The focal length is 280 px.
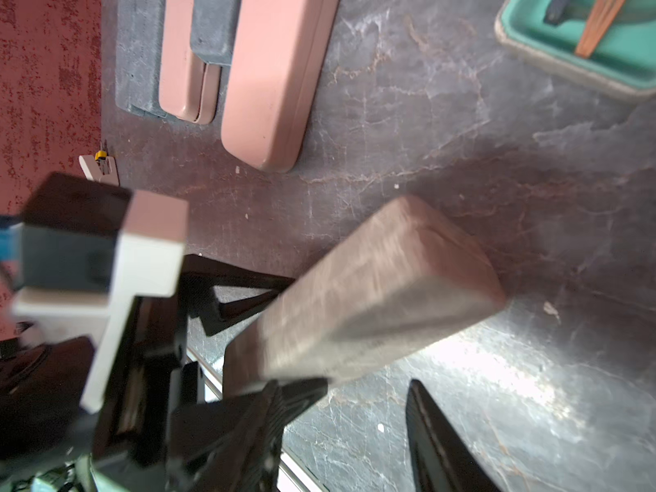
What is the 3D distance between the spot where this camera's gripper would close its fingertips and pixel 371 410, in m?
0.112

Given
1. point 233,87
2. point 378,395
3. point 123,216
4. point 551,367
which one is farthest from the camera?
point 233,87

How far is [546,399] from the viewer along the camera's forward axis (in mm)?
125

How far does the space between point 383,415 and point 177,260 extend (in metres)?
0.156

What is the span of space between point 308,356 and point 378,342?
0.033 m

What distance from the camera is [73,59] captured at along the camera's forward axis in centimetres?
53.7

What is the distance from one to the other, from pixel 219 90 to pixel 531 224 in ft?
0.954

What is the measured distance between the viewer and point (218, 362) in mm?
318

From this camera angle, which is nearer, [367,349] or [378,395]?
[367,349]

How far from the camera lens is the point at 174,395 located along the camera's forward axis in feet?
0.523

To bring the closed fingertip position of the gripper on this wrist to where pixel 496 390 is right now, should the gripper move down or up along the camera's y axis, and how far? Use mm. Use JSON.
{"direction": "down", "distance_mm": 20}

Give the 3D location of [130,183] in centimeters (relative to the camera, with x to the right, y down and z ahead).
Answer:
(-31.7, -9.5, 46.3)

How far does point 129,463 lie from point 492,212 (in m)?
0.194

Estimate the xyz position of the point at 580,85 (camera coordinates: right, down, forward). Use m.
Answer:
(0.106, -0.063, 0.109)

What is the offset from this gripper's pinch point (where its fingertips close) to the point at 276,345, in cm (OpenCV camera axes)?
(-3.1, -0.3, 4.5)

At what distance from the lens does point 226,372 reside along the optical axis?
177mm

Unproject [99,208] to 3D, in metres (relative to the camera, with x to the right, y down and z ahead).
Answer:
(-0.079, -0.012, 0.101)

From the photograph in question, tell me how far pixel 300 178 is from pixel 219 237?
13.2 centimetres

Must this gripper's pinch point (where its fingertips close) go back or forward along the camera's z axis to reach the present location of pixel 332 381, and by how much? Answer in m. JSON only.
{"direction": "forward", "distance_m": 0.072}

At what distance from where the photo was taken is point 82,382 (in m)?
0.143

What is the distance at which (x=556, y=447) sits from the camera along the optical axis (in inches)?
4.87

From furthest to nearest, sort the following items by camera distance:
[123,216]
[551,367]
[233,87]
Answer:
[233,87] > [551,367] > [123,216]

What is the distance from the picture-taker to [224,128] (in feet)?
0.743

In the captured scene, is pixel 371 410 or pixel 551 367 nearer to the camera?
pixel 551 367

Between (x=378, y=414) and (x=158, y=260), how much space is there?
0.162m

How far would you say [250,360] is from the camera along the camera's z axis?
0.158 metres
